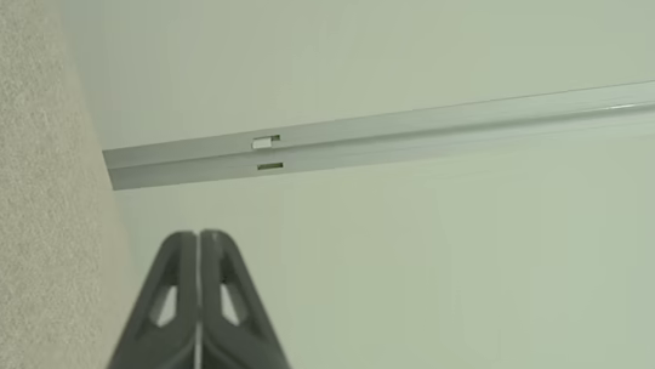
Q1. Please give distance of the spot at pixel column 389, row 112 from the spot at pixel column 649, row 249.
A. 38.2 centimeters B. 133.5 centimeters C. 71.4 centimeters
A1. A

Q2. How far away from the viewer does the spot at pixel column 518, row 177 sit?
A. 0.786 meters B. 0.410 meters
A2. A

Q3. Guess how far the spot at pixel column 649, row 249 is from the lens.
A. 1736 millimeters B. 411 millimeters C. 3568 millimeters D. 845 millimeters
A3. D

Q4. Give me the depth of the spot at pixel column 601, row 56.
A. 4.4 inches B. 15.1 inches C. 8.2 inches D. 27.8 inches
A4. D

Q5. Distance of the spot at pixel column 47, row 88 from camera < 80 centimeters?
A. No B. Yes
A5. B

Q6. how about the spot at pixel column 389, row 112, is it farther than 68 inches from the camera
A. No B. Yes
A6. A

